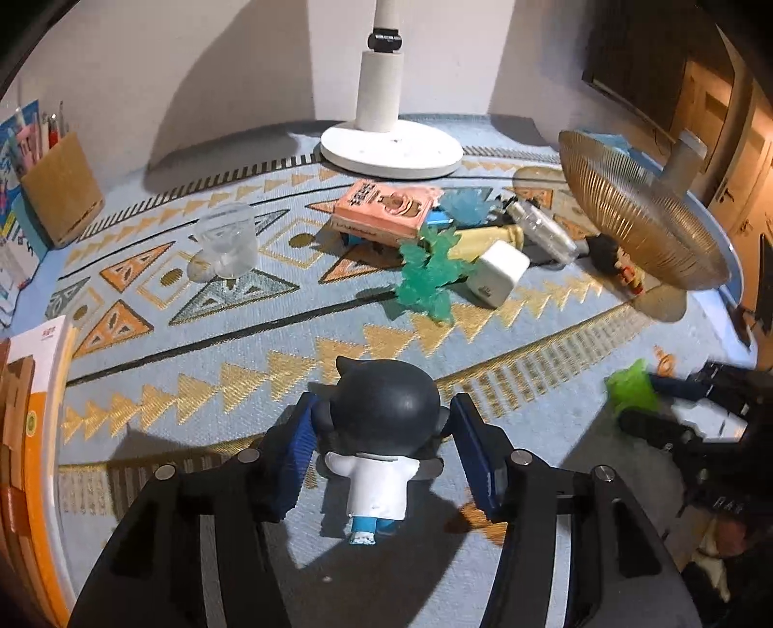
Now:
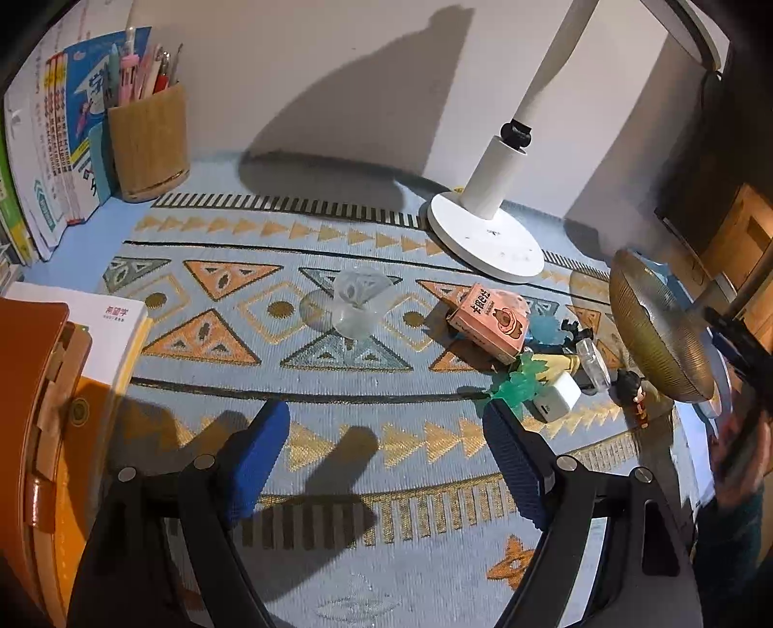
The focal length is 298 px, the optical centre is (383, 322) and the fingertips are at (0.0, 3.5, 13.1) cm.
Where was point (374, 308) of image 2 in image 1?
[258, 244]
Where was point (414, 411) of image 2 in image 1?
[303, 330]
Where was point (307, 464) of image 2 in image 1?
[193, 414]
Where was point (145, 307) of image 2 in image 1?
[69, 320]
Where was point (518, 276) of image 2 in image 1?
[429, 169]
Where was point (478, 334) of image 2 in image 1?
[363, 226]
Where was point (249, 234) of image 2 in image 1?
[150, 227]
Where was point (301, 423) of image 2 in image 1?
[186, 373]
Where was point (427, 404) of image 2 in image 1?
[318, 319]
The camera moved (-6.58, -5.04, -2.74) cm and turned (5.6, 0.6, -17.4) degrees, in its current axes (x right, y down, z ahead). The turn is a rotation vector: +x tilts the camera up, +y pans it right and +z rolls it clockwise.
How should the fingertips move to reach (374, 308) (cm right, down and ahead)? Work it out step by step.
Same point in image 1: (258, 244)
Lens distortion: too large to triangulate
Estimated depth ≈ 22.5 cm
Right of the camera = (x - centre x) · depth / focal length = (374 - 383) · 22.5 / 298 = -0.7 cm
Down from the camera = (y - centre y) · depth / focal length = (308 - 322) · 22.5 / 298 = -1.1 cm
Offset = (right, down, depth) - fingertips = (-0.7, -1.1, 22.5) - (0.0, 3.5, 13.1) = (-0.7, -4.6, 9.4) cm
Between the fingers? no
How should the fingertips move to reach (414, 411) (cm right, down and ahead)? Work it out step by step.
Same point in image 1: (303, 330)
Lens distortion: small
Corrected for the turn = (303, 330) rotated by (-5.6, -0.6, 17.4) degrees = (296, 334)
Parallax in x = 296 - 414 = -118 px
Pixels from centre = 296 - 383 = -87 px
Depth = (focal length · move right - pixels from centre · move ahead) / parallax = (298 · (-6.58) - (-87) · (-2.74)) / (-118) = (-1960.84 - 238.38) / (-118) = -2199.22 / (-118) = 18.6 cm
Right of the camera ≈ 2.0 cm
Down from the camera ≈ 5.7 cm
Offset = (right, down, depth) - fingertips = (2.0, 5.7, 18.6) - (0.0, 3.5, 13.1) = (2.0, 2.2, 5.5) cm
Between the fingers? no
